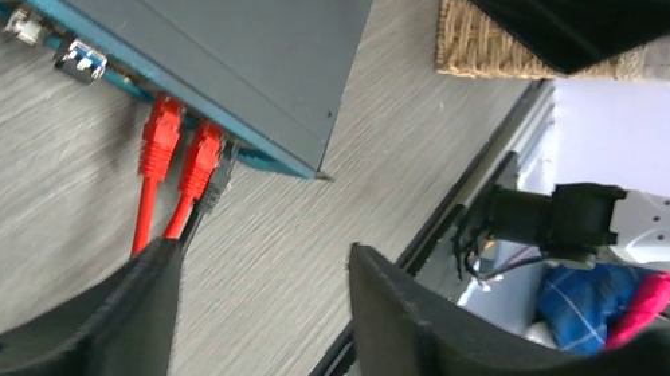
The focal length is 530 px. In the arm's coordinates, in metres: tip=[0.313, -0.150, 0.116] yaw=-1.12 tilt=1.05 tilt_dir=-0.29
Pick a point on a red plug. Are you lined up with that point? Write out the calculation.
Red plug: pixel (203, 152)
Spot straight below the gripper: (68, 201)
Offset right in the picture ≈ 0.055 m
Offset up in the picture ≈ 0.017 m
Picture right, in the arm's axes = (cos(yaw), sin(yaw)) = (cos(-1.12), sin(-1.12)) = (0.436, -0.900)
Picture up, in the arm's axes = (-sin(yaw), cos(yaw)) = (0.900, 0.436)
Move = offset right * picture right + offset up * picture up = 0.055 * (0.436, -0.900) + 0.017 * (0.900, 0.436) = (0.039, -0.042) m
New position = tip + move = (0.313, -0.150) + (0.039, -0.042) = (0.352, -0.192) m
Length of the move = sqrt(0.039^2 + (-0.042)^2) = 0.057 m
Lined up (within 0.02 m)? 0.057 >= 0.02, so no
